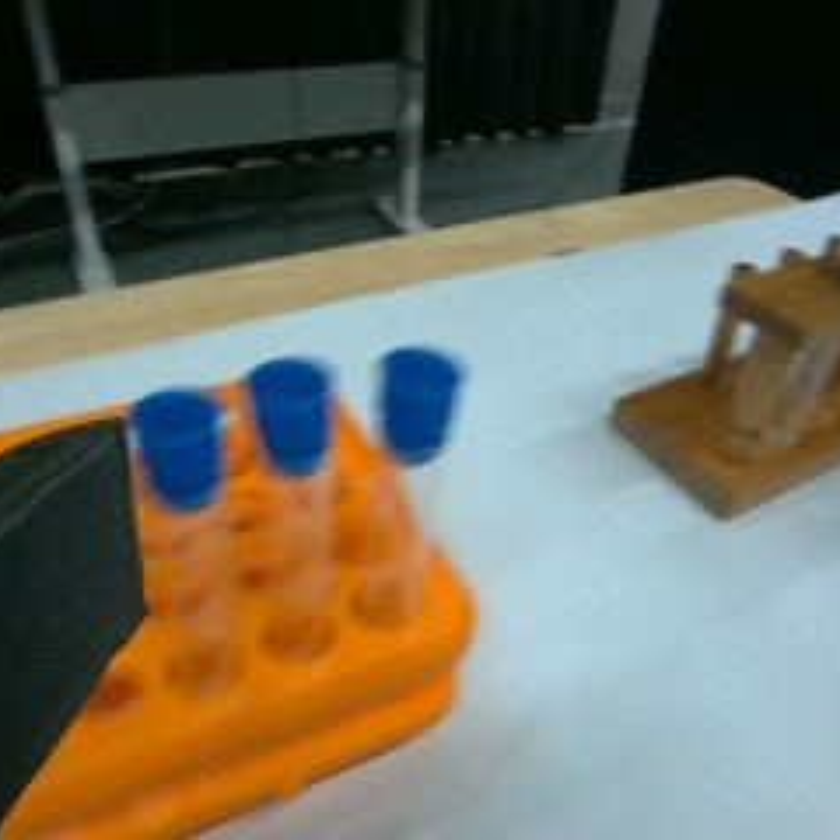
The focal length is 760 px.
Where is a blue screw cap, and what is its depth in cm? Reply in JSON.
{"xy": [176, 414], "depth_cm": 13.2}
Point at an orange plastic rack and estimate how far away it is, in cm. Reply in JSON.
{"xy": [173, 757], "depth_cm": 16.0}
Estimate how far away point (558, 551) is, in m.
0.273
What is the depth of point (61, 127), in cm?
143.6
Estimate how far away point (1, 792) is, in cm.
6.4
